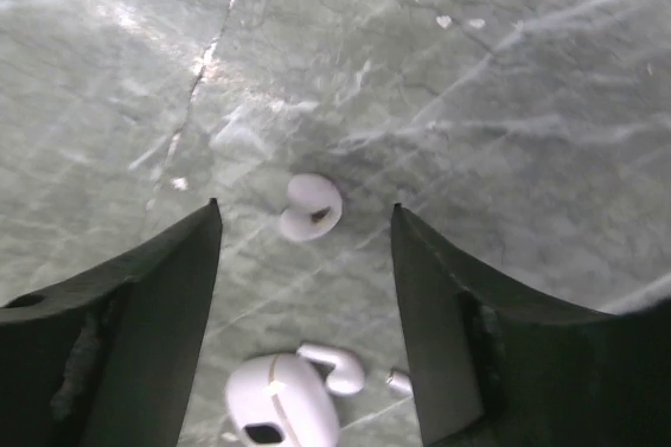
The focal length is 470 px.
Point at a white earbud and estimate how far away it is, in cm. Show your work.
Position in the image: (344, 381)
Endpoints: (317, 345), (358, 391)
Size in the image = sqrt((358 - 317)^2 + (391 - 345)^2) = 62 px
Physical size ≈ 2.6 cm
Distance = focal length * physical size / size in the image = 470 * 2.6 / 62 = 19.7 cm
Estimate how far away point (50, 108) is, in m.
0.196
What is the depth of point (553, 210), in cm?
16.9
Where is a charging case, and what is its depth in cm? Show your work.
Position in the image: (279, 400)
Endpoints: (225, 400), (331, 400)
Size in the image = 331 - 225 = 106 px
Physical size ≈ 4.7 cm
Distance = focal length * physical size / size in the image = 470 * 4.7 / 106 = 20.8 cm
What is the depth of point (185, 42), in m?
0.175
